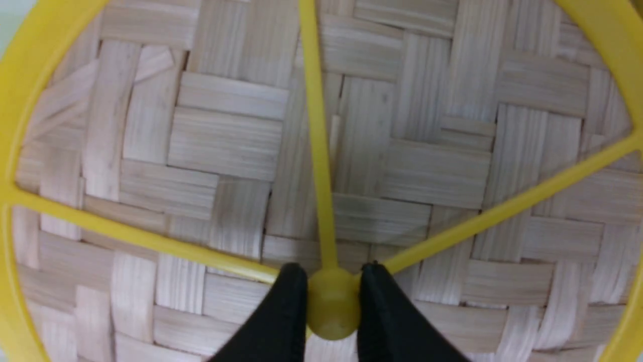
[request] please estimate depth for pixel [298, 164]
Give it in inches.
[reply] 5.1 in, roughly.
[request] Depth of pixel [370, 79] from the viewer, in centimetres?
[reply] Its depth is about 12.9 cm.
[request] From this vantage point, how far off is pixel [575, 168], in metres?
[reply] About 0.133 m from the camera.
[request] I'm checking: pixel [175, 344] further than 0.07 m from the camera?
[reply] yes
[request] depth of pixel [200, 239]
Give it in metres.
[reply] 0.132 m.
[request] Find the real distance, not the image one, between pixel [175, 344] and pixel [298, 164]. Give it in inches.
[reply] They're about 2.6 in apart.
